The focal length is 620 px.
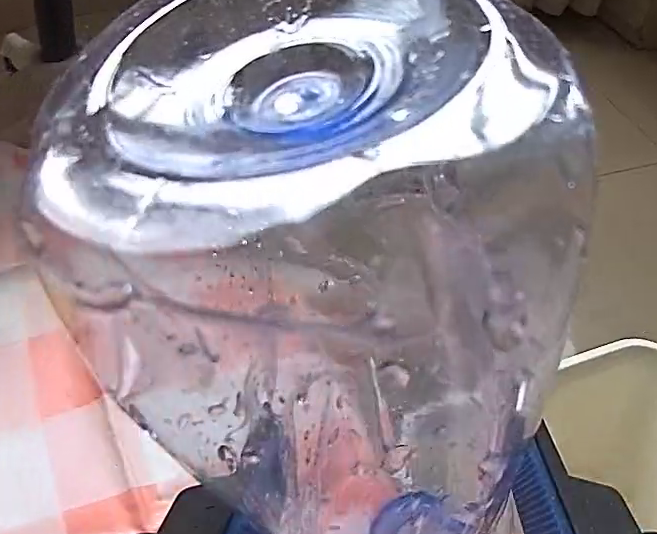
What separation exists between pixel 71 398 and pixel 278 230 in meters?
0.313

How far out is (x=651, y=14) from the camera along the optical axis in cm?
128.4

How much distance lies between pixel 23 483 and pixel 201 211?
0.300 m

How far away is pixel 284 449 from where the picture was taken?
0.072 m

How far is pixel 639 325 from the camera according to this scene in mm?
760

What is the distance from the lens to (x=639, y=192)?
955 millimetres

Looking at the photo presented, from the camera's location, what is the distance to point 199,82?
74 mm

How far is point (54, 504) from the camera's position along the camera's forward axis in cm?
28.3

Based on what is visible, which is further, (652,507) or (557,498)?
(652,507)

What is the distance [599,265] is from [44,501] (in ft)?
2.552

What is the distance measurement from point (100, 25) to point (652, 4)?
4.150ft

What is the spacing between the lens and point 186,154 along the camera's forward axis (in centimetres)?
6.6

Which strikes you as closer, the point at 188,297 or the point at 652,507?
the point at 188,297

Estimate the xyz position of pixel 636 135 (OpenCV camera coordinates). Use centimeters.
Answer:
(59.4, -26.2, 107.7)

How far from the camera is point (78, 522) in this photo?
0.916 feet

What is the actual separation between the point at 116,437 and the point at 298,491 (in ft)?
0.884

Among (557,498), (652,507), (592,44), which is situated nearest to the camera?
(557,498)

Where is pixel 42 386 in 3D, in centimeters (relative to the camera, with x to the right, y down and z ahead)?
(-16.8, 6.7, 32.7)

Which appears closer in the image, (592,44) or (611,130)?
(611,130)

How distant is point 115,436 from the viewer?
313mm

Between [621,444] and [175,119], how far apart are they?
1.523 ft

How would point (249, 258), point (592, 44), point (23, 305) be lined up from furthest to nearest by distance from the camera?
point (592, 44) > point (23, 305) > point (249, 258)

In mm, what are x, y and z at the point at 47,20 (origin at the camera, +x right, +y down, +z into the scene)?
(-365, -312, 685)
